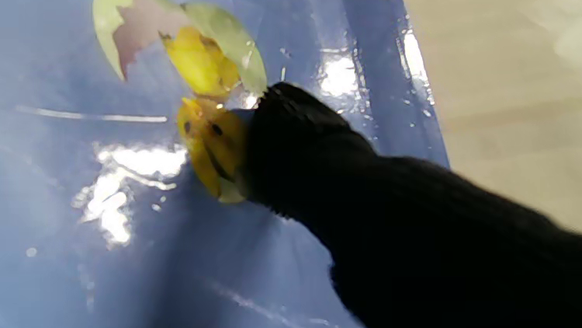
depth of pixel (563, 142)
(in cm)
51.9 cm.
distance camera pixel (542, 175)
(in cm)
51.0 cm.
How far from the camera would you say pixel (509, 41) is? (in cm)
57.2 cm.
What's the depth of pixel (542, 152) in this frame? (in cm)
51.8 cm.
Give me the depth of pixel (555, 124). (in cm)
52.7 cm.
